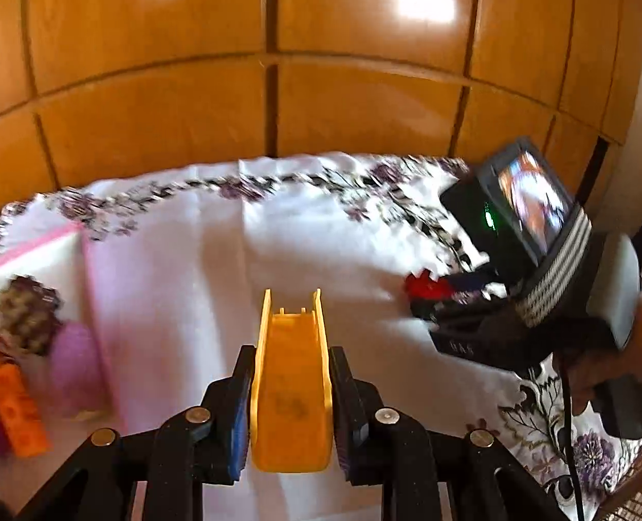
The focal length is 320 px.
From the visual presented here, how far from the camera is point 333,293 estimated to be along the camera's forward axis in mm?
261

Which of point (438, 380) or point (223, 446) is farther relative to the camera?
point (438, 380)

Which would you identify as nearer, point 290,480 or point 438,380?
point 290,480

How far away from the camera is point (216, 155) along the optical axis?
1.549 ft

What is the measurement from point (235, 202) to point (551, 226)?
1.020 feet

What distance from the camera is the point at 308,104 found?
0.466 metres

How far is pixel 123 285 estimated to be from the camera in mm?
233

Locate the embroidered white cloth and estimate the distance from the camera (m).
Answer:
[200, 262], 0.266 m

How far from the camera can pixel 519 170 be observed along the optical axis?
13.7 cm

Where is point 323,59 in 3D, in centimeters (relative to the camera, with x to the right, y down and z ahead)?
(1.1, -31.3, 42.3)

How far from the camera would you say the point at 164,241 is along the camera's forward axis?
0.282m

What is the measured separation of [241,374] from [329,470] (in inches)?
4.15

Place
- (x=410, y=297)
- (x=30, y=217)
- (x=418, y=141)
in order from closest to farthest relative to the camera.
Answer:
(x=410, y=297) < (x=30, y=217) < (x=418, y=141)

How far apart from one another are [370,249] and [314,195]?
0.109 meters

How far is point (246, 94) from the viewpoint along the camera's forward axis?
1.393ft

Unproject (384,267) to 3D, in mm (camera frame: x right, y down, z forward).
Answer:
(60, 6, 295)

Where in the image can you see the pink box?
[71,291]

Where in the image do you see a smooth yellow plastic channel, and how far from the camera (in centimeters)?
(291, 391), 9.5 centimeters

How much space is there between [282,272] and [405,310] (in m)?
0.109

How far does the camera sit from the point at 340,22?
1.268 ft
